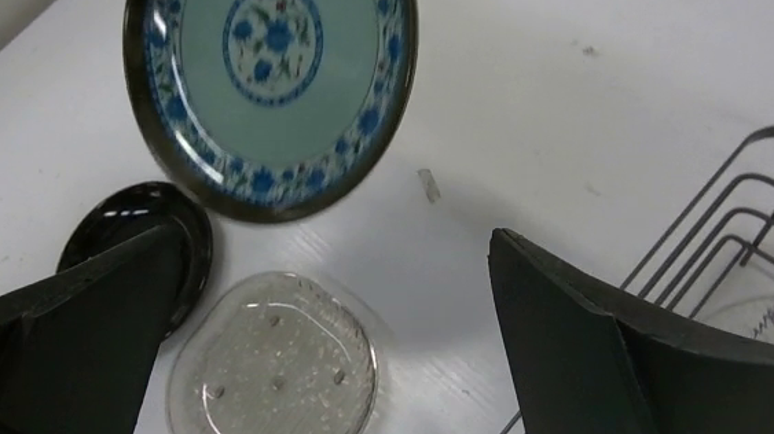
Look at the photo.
Which direction, right or left, gets the blue-patterned plate at 268,65 over to the dish rack at 727,230?
Answer: right
hey, quick one: if someone slid the dish rack at 727,230 over to the blue-patterned plate at 268,65, would it be getting closer to the camera or farther from it?
Answer: closer
